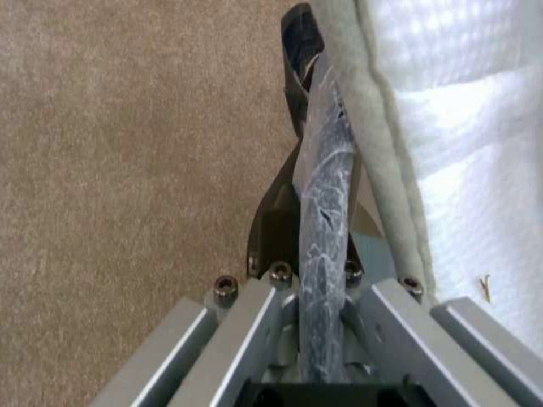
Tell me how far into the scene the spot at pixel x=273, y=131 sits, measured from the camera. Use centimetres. 46.8
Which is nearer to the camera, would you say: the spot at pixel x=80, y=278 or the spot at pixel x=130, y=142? spot at pixel x=80, y=278
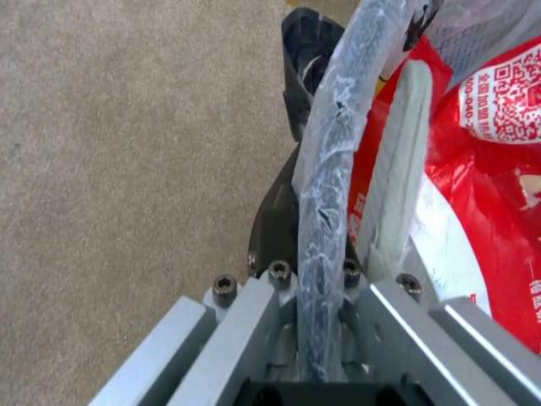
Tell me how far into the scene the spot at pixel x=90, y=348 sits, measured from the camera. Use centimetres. 34.6
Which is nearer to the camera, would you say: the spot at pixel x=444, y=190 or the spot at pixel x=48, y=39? spot at pixel x=444, y=190
